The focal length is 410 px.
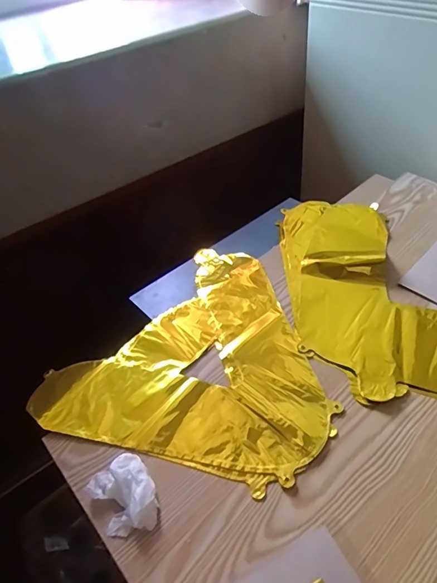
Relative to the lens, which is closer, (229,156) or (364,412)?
(364,412)

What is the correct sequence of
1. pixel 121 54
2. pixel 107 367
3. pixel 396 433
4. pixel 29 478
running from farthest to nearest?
pixel 29 478 → pixel 121 54 → pixel 107 367 → pixel 396 433

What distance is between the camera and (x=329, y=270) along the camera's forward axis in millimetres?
663

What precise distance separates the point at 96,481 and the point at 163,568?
0.373 ft

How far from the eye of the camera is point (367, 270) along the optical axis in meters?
0.645

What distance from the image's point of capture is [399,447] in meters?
0.455

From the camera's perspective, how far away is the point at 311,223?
30.23 inches

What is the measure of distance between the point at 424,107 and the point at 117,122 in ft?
2.571

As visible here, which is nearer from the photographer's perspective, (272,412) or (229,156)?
(272,412)

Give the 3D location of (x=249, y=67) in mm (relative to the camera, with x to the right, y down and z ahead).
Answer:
(85, -603, 1106)

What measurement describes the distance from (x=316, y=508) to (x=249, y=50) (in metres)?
1.076

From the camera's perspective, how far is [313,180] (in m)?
1.190

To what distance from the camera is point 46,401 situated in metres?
0.549

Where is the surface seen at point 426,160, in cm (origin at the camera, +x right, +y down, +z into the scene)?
(57.6, -36.1, 113.8)

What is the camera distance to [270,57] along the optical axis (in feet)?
3.667

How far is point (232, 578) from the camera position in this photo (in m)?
0.382

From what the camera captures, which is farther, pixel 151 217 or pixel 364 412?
pixel 151 217

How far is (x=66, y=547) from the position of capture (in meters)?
0.822

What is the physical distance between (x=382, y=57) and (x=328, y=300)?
747 mm

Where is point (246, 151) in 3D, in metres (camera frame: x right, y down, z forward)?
(0.087, -0.432, 1.273)

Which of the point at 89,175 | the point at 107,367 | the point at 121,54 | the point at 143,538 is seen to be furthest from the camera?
the point at 89,175

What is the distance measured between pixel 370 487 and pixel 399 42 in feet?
3.355

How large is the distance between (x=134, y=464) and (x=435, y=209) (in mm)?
669
